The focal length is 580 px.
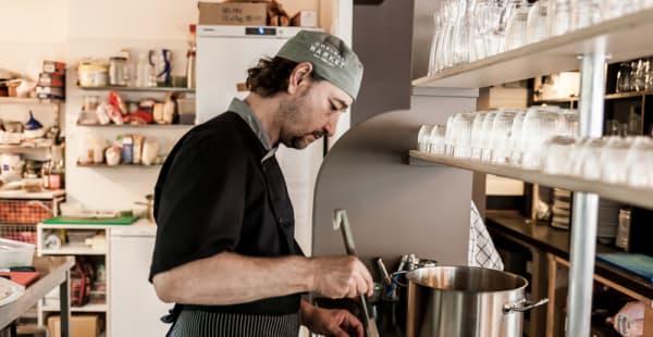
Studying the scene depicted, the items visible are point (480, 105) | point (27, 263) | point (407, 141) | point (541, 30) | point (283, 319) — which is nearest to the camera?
point (541, 30)

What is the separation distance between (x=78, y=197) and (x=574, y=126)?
399cm

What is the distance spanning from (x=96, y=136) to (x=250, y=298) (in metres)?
3.49

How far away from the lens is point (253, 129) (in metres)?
1.46

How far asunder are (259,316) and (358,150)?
917mm

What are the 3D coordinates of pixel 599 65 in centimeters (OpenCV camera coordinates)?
(52, -20, 110)

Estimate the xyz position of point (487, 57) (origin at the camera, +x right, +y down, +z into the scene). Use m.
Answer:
(0.39, -0.27, 1.42)

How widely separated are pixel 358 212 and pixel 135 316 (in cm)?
212

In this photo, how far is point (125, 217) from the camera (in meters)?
3.98

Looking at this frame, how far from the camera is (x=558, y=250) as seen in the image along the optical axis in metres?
3.49

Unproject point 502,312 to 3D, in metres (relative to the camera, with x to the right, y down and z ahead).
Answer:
(0.41, 0.33, 1.34)

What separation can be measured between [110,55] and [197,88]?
1.18 metres

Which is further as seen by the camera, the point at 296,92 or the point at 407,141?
the point at 407,141

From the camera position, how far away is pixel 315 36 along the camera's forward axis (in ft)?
4.96

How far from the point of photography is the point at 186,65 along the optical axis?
14.2 feet

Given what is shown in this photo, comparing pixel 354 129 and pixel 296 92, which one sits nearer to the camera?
pixel 296 92

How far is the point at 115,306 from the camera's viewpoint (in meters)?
3.65

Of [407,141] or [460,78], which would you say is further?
[407,141]

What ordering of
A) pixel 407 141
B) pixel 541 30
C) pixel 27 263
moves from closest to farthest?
pixel 541 30
pixel 407 141
pixel 27 263

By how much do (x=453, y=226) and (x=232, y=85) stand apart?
183 cm

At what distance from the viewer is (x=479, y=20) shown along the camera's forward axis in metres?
1.46

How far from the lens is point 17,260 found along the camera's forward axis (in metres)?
2.59

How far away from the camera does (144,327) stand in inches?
144
